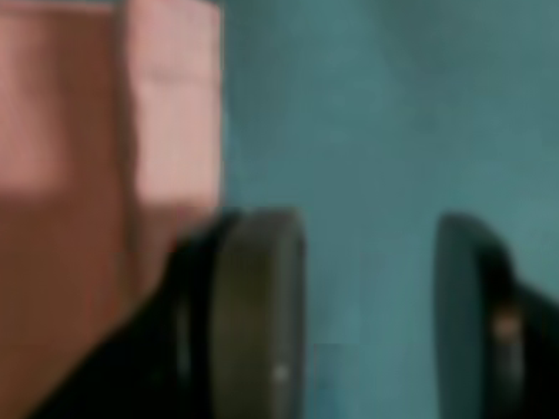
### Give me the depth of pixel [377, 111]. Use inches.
The depth is 6.4 inches.

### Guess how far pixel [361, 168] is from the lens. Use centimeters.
Approximately 16.4 centimeters.

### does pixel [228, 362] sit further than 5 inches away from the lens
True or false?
false

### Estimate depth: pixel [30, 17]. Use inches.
About 6.8 inches.

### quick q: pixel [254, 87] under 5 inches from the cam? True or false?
false

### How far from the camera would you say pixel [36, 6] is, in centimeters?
Roughly 17.2 centimeters from the viewpoint.

